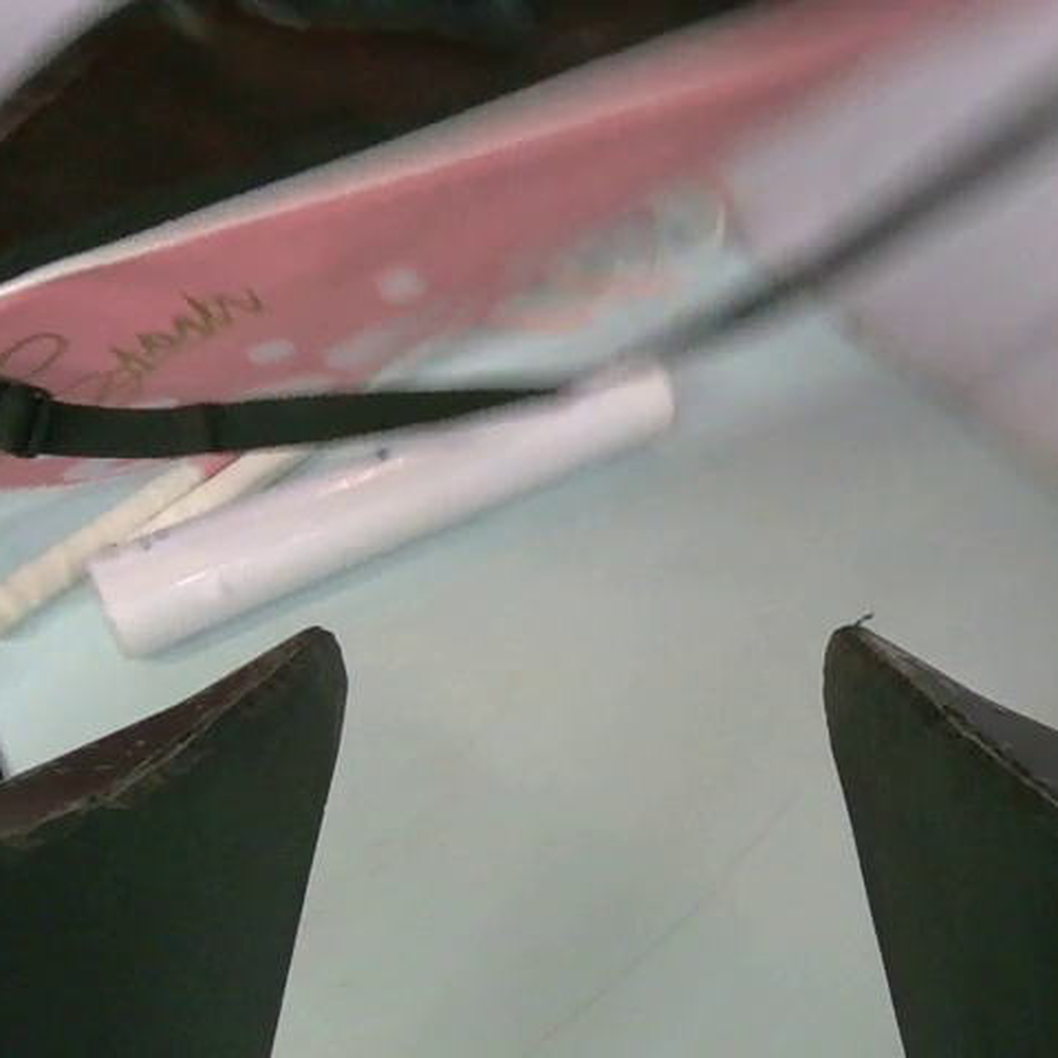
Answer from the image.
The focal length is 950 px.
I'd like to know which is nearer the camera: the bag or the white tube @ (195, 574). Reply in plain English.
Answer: That would be the bag.
